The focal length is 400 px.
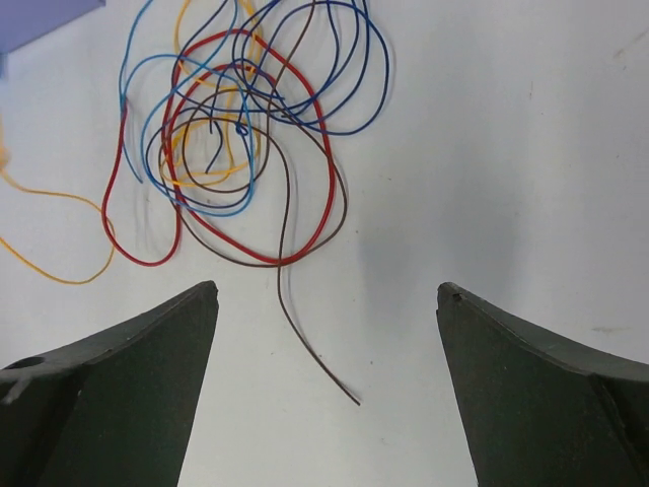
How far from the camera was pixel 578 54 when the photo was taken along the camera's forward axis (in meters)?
0.19

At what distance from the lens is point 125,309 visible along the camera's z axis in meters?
0.35

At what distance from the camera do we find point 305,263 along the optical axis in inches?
10.55

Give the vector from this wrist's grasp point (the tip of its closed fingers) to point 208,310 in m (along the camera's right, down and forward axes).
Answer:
(-0.041, 0.006, -0.010)

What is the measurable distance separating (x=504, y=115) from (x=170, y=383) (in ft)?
0.66

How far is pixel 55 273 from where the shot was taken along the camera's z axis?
401mm

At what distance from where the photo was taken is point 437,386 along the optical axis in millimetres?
232

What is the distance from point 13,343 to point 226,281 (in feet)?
1.06

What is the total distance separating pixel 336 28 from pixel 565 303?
0.691ft

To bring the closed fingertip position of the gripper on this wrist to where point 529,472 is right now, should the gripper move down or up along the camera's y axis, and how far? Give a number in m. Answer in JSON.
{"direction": "down", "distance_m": 0.031}

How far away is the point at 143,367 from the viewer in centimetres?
9.1

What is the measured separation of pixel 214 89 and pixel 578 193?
9.84 inches

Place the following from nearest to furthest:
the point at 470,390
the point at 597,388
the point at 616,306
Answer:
the point at 597,388, the point at 470,390, the point at 616,306

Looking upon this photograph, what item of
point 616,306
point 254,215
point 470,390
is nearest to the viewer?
point 470,390

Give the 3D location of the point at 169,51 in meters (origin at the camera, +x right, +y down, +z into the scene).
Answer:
(-0.129, -0.158, 0.319)

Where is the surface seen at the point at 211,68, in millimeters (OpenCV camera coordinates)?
(-89, -134, 297)

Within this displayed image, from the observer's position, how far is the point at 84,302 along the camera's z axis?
38.0 centimetres

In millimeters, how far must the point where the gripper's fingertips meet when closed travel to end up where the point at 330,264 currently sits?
111

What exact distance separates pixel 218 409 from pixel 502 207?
9.91 inches

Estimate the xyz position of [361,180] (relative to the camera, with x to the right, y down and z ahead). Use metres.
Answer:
(0.020, -0.041, 0.248)

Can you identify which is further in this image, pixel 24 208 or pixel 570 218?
pixel 24 208

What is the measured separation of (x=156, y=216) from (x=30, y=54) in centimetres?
25.2

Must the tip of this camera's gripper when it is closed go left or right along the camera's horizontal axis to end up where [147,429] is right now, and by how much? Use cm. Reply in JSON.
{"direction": "left", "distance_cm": 4.2}

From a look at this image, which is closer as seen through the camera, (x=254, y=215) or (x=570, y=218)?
(x=570, y=218)

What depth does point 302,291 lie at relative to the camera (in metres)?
0.27

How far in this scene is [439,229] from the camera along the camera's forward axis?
0.746 ft

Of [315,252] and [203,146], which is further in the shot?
[203,146]
